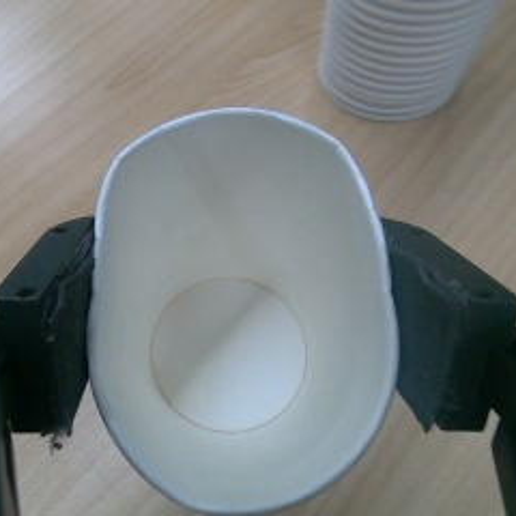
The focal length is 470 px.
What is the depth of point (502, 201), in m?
0.211
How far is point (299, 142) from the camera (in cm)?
10.5
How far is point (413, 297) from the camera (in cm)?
8.8
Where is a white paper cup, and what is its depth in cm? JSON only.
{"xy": [244, 327], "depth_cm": 13.3}
